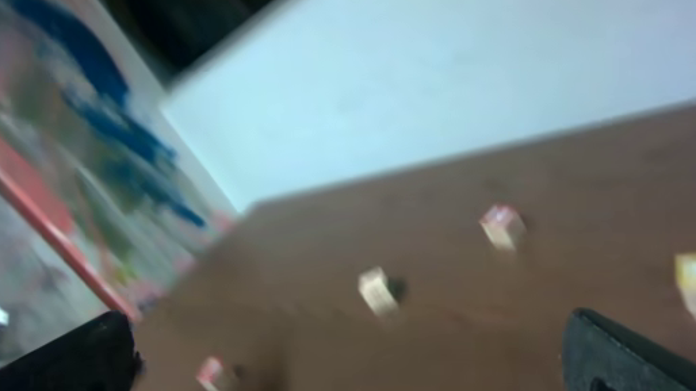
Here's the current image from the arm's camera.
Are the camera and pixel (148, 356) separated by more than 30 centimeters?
Yes

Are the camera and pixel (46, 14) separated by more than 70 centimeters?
Yes

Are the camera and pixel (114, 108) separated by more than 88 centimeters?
Yes

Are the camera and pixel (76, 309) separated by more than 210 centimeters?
No

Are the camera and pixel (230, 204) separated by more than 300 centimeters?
No

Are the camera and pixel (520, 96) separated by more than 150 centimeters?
No

